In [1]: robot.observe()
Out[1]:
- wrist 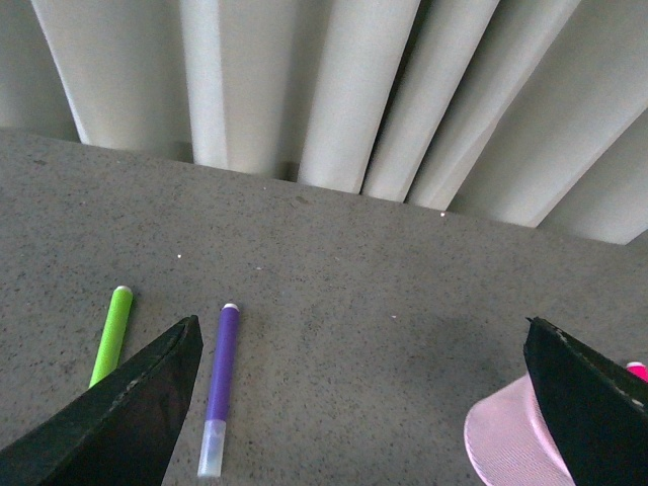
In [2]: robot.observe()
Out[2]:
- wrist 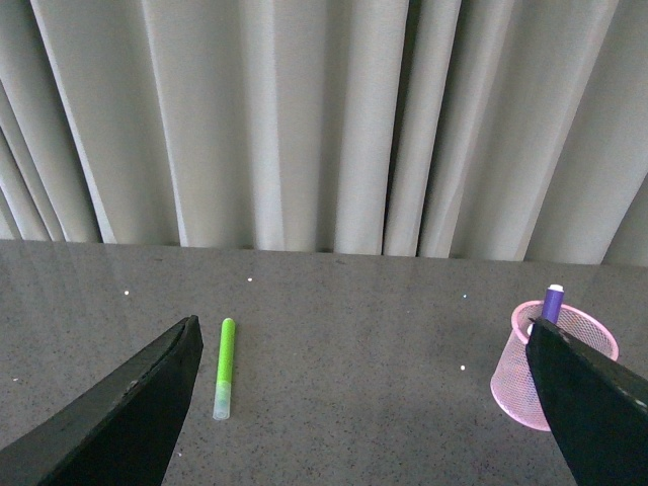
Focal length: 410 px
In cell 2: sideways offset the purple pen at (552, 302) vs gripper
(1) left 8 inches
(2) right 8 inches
(2)

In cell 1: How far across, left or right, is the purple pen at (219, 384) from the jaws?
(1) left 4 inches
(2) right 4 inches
(1)

